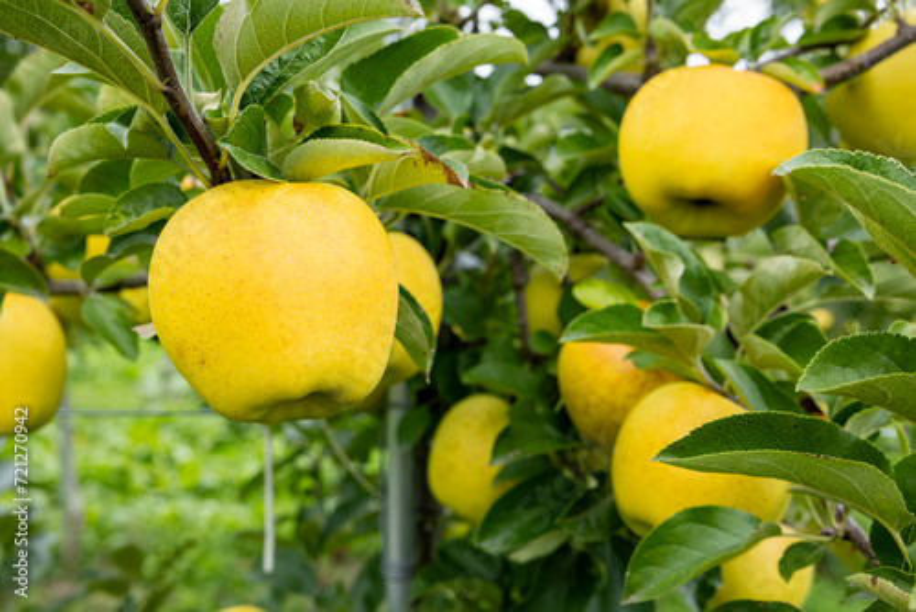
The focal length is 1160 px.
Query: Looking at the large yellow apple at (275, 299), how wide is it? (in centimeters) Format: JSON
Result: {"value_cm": 8.8}
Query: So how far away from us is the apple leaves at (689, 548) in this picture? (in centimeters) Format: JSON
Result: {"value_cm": 45.8}
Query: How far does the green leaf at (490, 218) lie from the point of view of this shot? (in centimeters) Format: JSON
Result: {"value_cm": 46.7}
